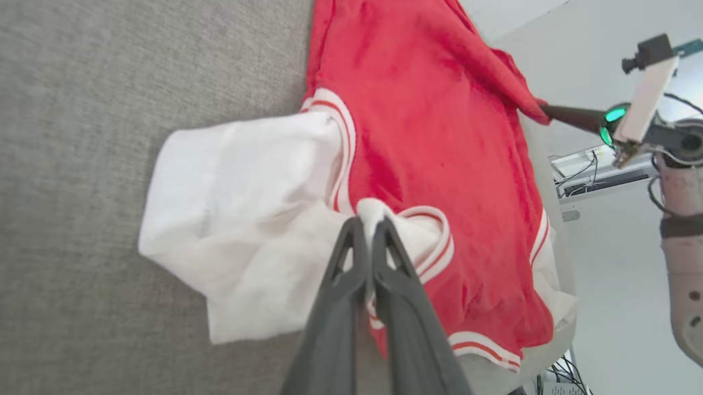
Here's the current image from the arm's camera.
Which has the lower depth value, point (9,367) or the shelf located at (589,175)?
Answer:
point (9,367)
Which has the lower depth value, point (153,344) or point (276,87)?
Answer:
point (153,344)
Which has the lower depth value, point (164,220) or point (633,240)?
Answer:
point (164,220)
